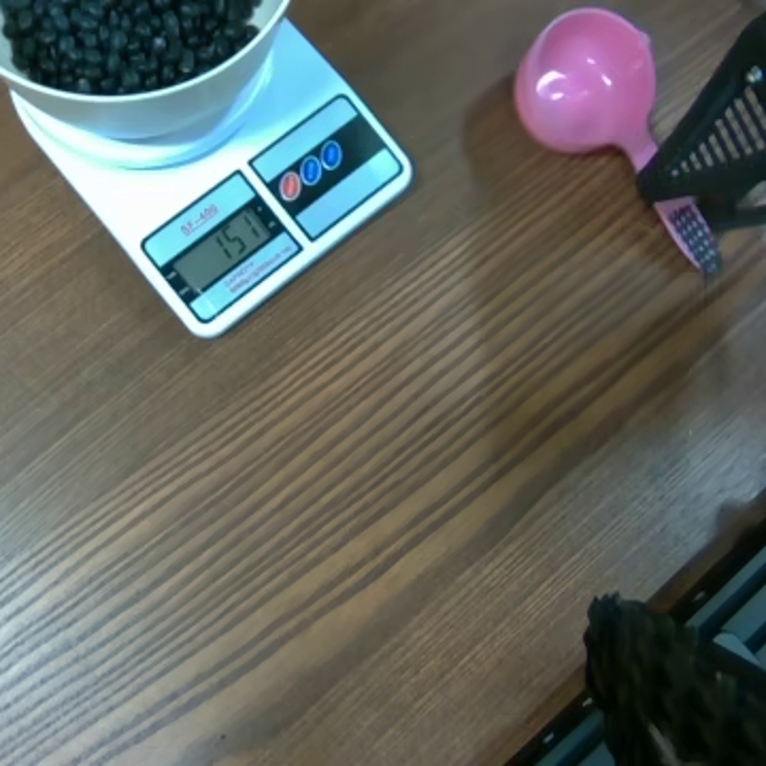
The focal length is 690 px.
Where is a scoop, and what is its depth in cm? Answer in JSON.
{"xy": [586, 73], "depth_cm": 36.9}
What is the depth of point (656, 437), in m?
0.374
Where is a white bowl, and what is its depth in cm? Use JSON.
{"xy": [141, 115], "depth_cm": 30.1}
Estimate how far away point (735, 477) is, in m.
0.372
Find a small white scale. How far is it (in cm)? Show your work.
Pixel: (226, 209)
Opposite edges: (106, 225), (319, 54)
Apparent size = √((319 - 106)² + (225 - 54)²) = 273 px
Actual size ≈ 15.0 cm
Distance from the camera = focal length · actual size / apparent size = 690 · 15.0 / 273 = 37.9 cm
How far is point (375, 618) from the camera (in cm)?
35.3
